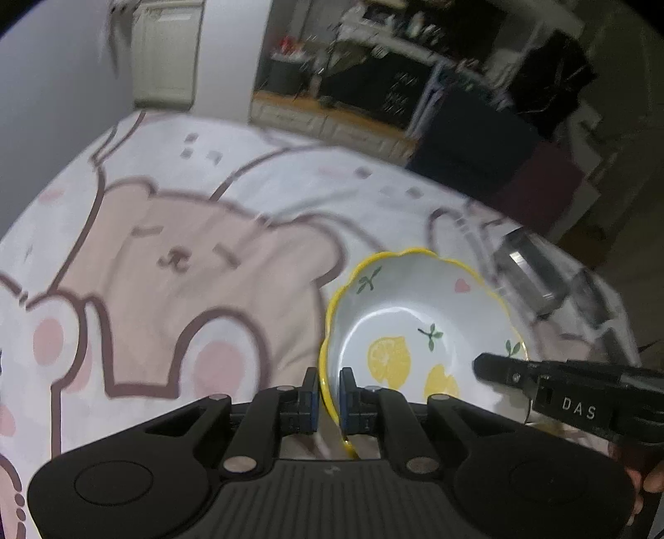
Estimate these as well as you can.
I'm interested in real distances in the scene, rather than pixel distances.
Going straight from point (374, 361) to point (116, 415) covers 20.6 cm.
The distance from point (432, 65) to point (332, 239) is 173.9 cm.
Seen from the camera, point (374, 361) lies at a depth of 18.2 cm.
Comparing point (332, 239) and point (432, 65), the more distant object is point (432, 65).
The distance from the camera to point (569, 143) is 139.0 cm.
